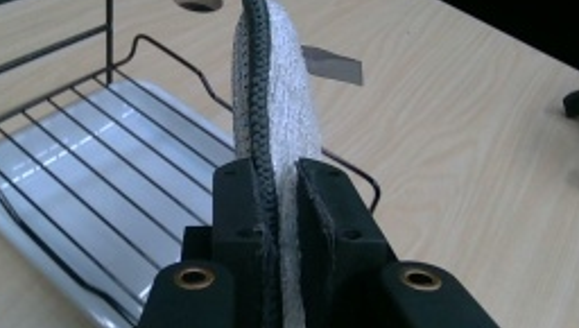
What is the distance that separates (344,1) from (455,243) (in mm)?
309

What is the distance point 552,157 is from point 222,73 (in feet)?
0.934

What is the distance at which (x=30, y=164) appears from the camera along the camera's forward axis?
269mm

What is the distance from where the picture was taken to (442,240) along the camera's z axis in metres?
0.335

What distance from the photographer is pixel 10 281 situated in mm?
233

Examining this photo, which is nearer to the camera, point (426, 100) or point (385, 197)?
point (385, 197)

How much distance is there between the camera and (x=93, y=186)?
0.279 metres

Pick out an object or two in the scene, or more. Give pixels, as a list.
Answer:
- flat wire grid (82, 173)

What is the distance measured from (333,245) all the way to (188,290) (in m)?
0.024

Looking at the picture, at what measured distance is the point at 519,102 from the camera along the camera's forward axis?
483mm

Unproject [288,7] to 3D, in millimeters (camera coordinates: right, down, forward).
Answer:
(-3, -157, 499)

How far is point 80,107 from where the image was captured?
0.301 m

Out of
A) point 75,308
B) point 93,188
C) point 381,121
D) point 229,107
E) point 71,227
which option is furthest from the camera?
point 381,121

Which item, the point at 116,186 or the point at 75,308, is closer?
the point at 75,308

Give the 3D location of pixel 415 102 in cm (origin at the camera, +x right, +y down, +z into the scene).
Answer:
(10.6, -5.2, 43.8)

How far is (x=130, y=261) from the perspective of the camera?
0.833ft

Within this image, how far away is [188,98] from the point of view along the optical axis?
0.367 m

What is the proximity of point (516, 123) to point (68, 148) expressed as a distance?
1.237ft
